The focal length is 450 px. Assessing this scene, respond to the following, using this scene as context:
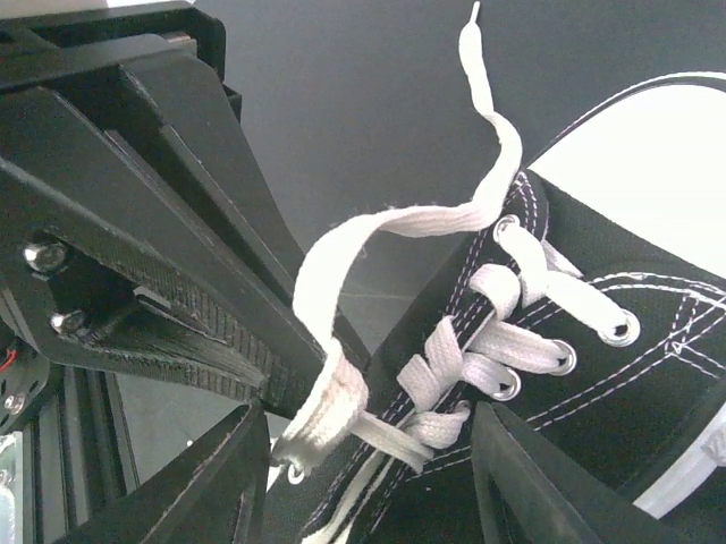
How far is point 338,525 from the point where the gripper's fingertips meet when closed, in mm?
38

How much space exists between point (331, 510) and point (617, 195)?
0.11 metres

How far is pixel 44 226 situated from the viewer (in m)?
0.08

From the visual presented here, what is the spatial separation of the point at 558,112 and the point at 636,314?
11.1 centimetres

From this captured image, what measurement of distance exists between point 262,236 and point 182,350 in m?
0.03

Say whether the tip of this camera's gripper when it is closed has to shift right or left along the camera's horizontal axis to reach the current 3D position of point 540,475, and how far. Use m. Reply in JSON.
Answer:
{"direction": "right", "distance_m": 0.023}

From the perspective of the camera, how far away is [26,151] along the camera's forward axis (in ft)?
0.23

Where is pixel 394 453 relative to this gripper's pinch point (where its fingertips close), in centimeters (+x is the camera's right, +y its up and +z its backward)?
(0.6, -1.1, -1.4)

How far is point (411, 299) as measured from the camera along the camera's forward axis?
0.19 m

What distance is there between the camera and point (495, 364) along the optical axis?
4.76 inches

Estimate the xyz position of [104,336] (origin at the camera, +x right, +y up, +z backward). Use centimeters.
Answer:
(-5.9, -1.5, -10.3)

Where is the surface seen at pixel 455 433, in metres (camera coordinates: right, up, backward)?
(0.025, -0.042, -0.116)

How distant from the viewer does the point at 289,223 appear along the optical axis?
0.826ft

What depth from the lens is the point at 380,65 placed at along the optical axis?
265mm

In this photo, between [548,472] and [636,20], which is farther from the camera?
[636,20]

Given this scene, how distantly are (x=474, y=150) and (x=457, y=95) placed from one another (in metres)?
0.04

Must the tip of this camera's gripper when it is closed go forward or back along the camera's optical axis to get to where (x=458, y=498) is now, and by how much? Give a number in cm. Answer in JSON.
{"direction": "forward", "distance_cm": 1.9}

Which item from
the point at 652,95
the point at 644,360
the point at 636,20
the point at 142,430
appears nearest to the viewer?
the point at 644,360

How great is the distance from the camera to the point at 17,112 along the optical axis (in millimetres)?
73

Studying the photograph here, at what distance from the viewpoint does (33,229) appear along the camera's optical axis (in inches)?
3.22

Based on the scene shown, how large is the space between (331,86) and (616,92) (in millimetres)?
170

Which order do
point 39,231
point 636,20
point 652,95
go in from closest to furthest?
point 39,231
point 652,95
point 636,20

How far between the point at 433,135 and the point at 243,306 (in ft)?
0.54

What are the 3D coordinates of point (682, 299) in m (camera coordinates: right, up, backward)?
(0.076, -0.006, -0.103)

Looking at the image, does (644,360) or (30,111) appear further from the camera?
(644,360)

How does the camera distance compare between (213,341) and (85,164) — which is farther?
(213,341)

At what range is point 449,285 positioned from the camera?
142 mm
